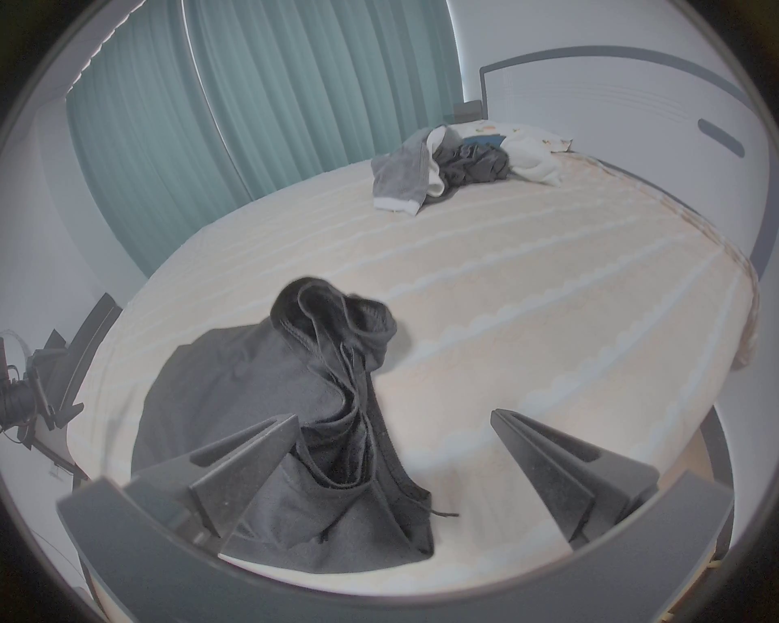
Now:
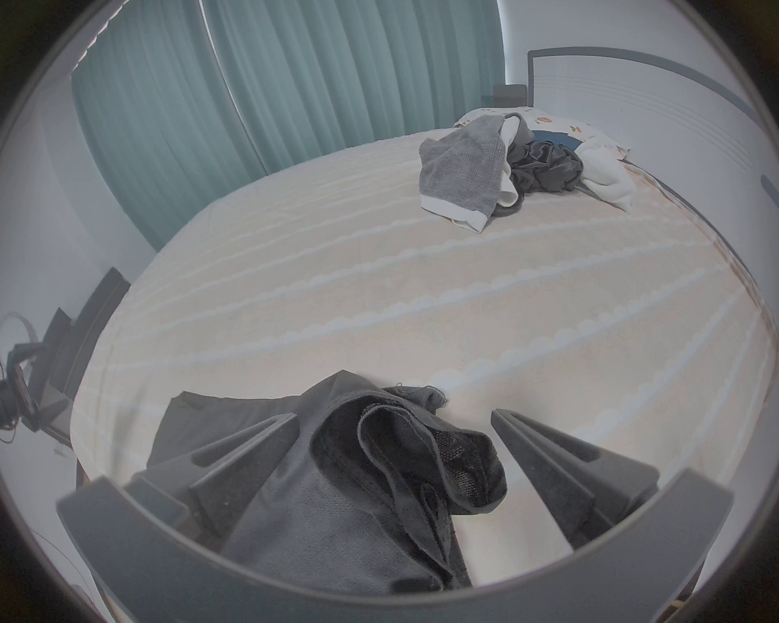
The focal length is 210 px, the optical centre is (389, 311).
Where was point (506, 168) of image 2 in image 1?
[433, 166]
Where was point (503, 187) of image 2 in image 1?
[431, 181]
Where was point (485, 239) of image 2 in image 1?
[417, 219]
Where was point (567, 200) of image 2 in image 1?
[497, 186]
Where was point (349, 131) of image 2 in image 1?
[325, 158]
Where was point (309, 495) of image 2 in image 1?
[267, 365]
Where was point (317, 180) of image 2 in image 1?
[296, 199]
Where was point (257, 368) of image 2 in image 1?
[244, 318]
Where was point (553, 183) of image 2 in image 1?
[482, 174]
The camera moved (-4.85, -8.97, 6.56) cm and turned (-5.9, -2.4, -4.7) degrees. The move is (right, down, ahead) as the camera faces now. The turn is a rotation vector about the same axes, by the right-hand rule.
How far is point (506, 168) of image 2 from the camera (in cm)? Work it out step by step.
Match in image 1: (433, 166)
Lens distortion: too large to triangulate
Depth by eye ≈ 24.2 cm
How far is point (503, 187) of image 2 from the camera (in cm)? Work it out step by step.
Match in image 1: (431, 181)
Lens distortion: too large to triangulate
Depth by eye ≈ 24.1 cm
